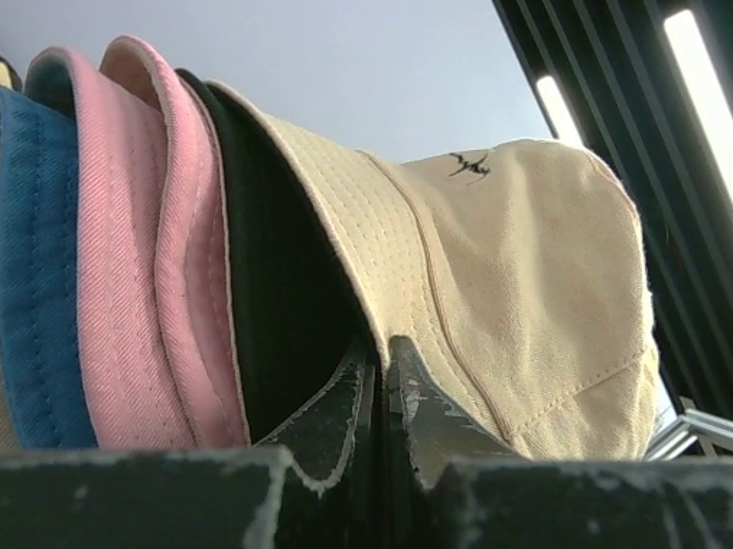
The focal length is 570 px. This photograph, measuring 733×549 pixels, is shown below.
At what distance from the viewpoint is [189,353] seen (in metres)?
0.113

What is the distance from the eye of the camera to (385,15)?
0.766 m

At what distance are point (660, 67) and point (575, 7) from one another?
16.95 inches

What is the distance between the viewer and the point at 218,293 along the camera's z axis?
0.120m

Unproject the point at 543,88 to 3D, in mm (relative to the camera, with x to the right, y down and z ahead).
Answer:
(814, -857, 2547)

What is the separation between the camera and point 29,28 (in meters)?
0.647

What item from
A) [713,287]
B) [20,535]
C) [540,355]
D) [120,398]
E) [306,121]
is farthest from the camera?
[713,287]

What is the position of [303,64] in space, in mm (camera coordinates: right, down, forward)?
(-82, -276, 739)

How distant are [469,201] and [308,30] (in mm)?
640

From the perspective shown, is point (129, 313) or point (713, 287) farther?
point (713, 287)

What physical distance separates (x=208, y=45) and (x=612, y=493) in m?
0.765

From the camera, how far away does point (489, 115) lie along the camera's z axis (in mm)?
822

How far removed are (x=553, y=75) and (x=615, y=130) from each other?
1.202ft

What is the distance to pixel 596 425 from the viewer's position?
0.544 feet

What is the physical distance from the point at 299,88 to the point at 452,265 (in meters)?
0.632

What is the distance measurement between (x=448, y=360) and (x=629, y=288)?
0.071 meters

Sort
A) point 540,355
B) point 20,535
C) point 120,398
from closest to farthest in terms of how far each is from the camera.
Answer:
point 20,535 → point 120,398 → point 540,355

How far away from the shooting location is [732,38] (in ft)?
5.617

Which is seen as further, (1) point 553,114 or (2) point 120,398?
(1) point 553,114

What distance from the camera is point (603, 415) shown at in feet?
0.547

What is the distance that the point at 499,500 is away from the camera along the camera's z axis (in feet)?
0.117

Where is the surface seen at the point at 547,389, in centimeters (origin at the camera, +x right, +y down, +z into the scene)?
(5.2, 3.3, 15.9)

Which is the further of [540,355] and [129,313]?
[540,355]
